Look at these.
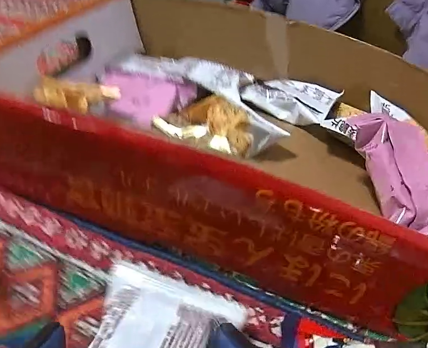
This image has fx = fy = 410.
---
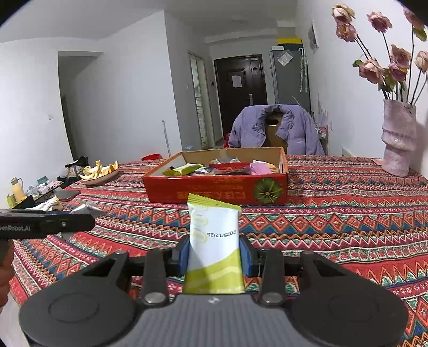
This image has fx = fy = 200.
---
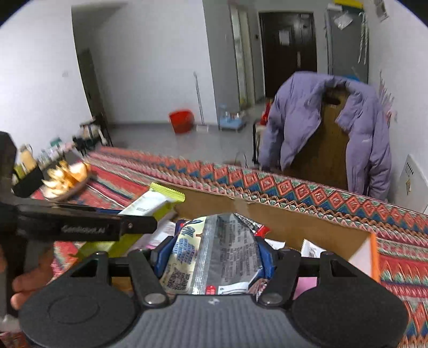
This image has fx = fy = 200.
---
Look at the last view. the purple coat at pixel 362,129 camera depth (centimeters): 65
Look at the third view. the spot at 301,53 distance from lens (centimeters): 308
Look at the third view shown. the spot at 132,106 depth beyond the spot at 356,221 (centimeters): 287
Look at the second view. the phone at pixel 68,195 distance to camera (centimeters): 60
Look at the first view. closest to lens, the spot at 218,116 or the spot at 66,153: spot at 66,153
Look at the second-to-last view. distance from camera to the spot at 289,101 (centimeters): 265
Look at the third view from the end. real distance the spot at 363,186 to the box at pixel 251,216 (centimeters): 14
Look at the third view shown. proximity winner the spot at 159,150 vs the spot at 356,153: spot at 356,153
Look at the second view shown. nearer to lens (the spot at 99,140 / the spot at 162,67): spot at 162,67
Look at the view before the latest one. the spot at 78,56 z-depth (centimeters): 246
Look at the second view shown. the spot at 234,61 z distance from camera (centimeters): 403
